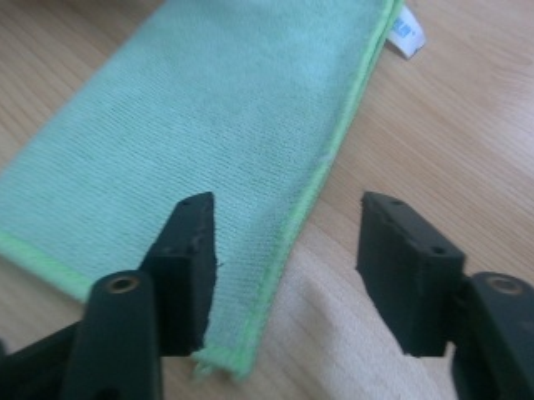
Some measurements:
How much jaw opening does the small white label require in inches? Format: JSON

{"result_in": 0.9}

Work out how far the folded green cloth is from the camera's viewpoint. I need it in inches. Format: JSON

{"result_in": 7.1}

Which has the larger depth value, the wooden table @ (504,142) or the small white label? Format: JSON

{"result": "small white label"}

